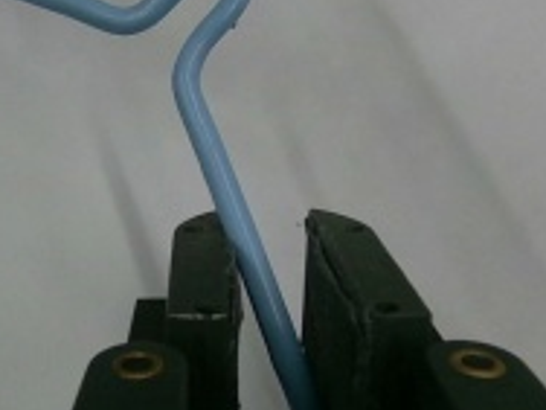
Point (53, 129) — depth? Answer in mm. Around 140 mm.
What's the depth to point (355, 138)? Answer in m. Around 0.149 m.
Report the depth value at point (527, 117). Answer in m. Around 0.159 m.
